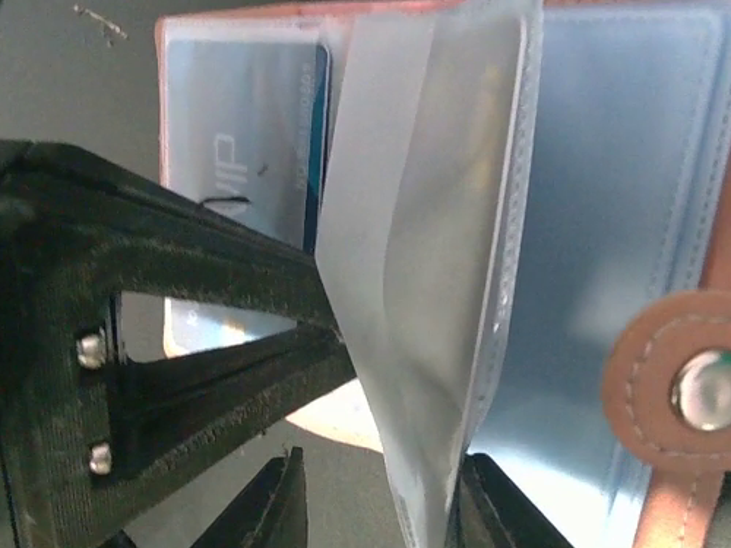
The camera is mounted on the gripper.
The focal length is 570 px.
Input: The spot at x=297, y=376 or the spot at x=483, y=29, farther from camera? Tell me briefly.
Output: The spot at x=297, y=376, I'd say.
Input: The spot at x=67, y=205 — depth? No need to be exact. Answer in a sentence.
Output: That's 84 mm.
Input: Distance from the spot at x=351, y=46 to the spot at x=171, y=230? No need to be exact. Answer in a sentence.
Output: It comes to 55 mm.
